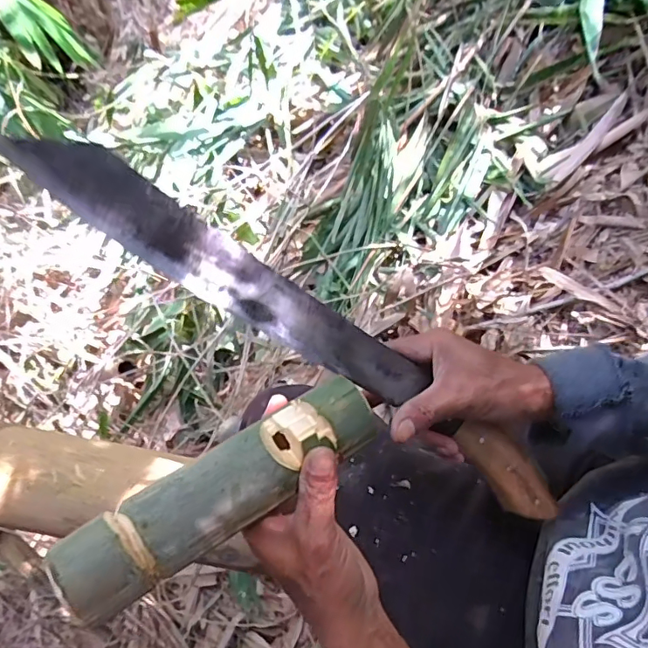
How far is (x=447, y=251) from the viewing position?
4.110ft

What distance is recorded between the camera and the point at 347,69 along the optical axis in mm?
1762

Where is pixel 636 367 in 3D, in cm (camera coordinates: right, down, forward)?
(22.0, 3.0, 34.5)

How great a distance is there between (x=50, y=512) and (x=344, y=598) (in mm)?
328

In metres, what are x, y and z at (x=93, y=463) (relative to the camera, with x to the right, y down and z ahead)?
(-0.223, 0.136, 0.501)

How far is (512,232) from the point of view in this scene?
4.050ft

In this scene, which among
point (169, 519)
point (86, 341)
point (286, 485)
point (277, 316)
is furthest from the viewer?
point (86, 341)

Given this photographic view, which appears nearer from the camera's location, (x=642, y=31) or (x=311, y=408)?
(x=311, y=408)

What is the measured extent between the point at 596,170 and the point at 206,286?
3.877 ft

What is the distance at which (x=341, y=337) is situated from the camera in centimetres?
35.1

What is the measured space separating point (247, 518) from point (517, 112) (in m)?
1.390

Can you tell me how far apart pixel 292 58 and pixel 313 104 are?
54.4 centimetres

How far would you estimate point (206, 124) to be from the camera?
1822 millimetres

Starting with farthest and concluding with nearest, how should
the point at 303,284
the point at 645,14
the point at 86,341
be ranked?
the point at 86,341 → the point at 303,284 → the point at 645,14

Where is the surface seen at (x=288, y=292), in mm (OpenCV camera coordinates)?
(-23, -20, 343)

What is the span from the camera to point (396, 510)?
1.433 ft

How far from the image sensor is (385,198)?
140.7cm

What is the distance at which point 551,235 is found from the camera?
1.206m

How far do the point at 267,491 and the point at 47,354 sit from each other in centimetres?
161.0

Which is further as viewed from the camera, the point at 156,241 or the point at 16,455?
the point at 16,455

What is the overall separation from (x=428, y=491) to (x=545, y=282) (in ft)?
2.820

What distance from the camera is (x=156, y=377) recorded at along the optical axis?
1607 mm

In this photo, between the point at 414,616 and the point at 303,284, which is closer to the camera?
the point at 414,616
